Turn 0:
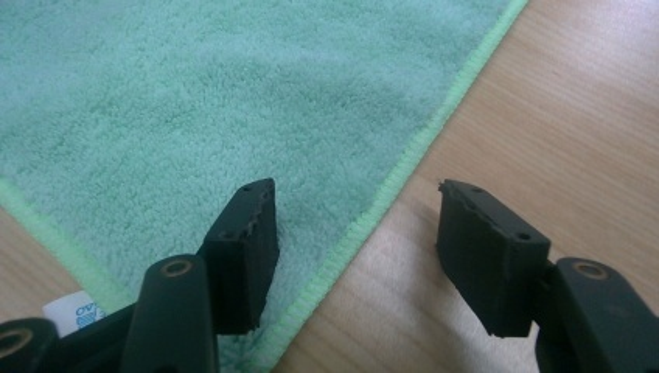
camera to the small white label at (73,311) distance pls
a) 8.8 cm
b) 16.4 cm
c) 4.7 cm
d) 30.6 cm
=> a)
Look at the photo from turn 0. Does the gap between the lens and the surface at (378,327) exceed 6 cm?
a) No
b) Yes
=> b)
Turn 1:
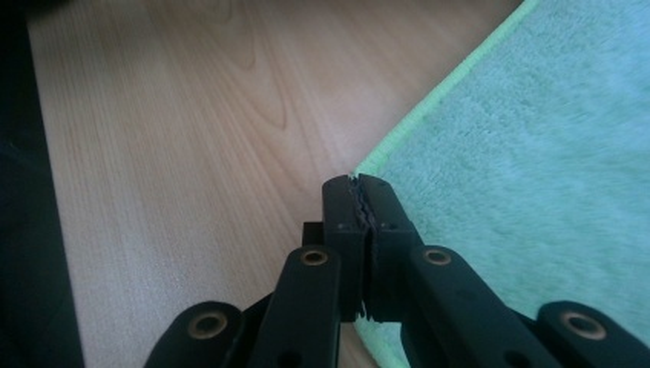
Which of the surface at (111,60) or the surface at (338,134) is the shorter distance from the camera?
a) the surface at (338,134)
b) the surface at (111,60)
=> a)
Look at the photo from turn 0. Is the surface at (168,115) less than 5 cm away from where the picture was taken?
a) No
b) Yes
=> a)
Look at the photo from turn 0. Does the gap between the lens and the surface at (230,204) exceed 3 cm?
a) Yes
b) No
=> a)
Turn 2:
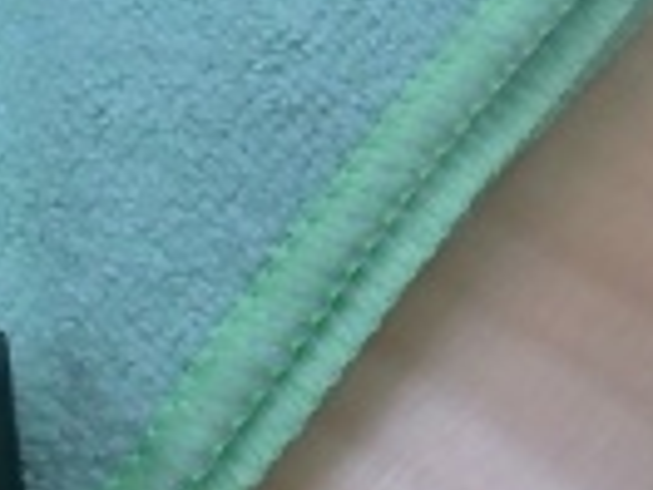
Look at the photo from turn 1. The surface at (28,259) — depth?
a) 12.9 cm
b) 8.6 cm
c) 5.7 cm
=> a)
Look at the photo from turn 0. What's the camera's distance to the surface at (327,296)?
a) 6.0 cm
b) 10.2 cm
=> b)
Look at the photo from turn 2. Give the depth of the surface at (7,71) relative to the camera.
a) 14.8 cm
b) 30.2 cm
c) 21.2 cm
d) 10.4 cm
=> d)
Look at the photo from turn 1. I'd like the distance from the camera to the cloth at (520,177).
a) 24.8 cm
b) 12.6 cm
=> b)
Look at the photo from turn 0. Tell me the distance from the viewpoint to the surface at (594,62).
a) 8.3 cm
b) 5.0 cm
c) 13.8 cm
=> c)
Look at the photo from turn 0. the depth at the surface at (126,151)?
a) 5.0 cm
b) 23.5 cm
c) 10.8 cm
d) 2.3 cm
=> c)
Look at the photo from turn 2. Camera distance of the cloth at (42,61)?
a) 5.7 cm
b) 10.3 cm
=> b)
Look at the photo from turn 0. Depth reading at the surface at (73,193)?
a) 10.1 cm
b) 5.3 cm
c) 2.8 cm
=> a)
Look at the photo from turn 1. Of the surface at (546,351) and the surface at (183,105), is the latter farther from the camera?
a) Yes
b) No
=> a)
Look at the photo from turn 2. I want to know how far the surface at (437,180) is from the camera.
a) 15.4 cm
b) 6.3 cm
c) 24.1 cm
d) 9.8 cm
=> d)
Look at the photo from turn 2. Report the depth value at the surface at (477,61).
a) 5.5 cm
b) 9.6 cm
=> b)
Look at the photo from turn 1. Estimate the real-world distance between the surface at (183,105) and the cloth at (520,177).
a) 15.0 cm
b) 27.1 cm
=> a)
